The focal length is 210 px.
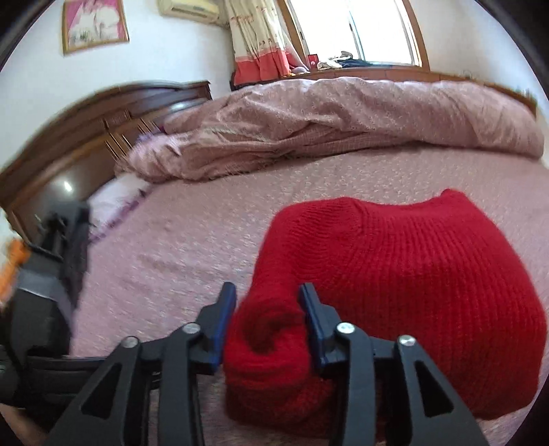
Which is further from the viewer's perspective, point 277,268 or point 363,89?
point 363,89

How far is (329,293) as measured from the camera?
0.112 m

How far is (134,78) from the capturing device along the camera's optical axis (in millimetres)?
923

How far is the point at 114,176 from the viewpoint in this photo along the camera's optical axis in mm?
841

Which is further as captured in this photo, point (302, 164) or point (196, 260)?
point (302, 164)

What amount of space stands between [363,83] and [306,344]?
0.518m

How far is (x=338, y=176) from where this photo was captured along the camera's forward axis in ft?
1.203

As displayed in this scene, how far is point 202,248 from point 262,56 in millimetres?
2358

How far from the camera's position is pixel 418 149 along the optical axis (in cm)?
36.9

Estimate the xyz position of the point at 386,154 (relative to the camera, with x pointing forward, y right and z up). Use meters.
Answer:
(0.383, 0.268, 0.176)

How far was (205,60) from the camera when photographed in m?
1.473

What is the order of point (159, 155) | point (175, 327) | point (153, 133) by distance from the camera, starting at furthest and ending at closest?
point (153, 133) > point (159, 155) > point (175, 327)

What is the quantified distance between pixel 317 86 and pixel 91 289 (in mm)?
670

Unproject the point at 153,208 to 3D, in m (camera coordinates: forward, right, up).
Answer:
(0.526, -0.312, 0.074)

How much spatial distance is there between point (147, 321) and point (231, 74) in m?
2.554

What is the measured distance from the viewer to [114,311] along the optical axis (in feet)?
0.820

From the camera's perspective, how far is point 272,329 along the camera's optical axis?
0.087 meters

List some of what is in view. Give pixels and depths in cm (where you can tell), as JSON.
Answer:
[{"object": "window", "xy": [360, 34]}, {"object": "dark wooden headboard", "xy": [86, 137]}, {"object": "garment", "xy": [412, 274]}, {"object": "rumpled pink duvet", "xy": [343, 120], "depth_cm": 37.9}]
